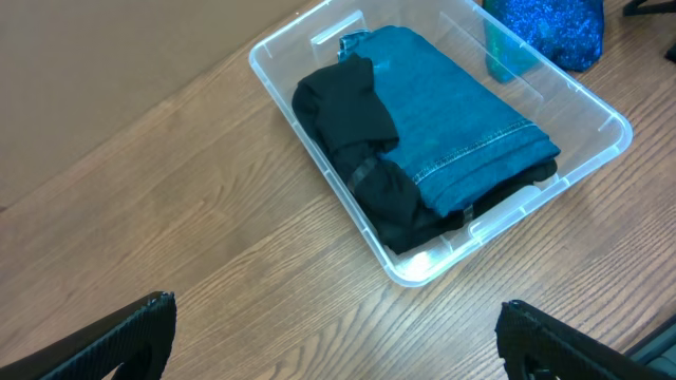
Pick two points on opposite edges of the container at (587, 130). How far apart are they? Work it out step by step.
Actual span ≈ 27.3 cm
Edge pixels: (324, 175), (524, 42)
Span in pixels = sqrt((524 - 324)^2 + (175 - 42)^2) = 240 px
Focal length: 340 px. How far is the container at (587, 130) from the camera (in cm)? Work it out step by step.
Distance = focal length * actual span / span in pixels = 340 * 27.3 / 240 = 38.7 cm
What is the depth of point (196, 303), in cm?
50.0
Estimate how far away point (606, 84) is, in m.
0.488
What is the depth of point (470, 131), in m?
0.400
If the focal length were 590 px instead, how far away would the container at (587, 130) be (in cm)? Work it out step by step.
Distance = focal length * actual span / span in pixels = 590 * 27.3 / 240 = 67.1 cm
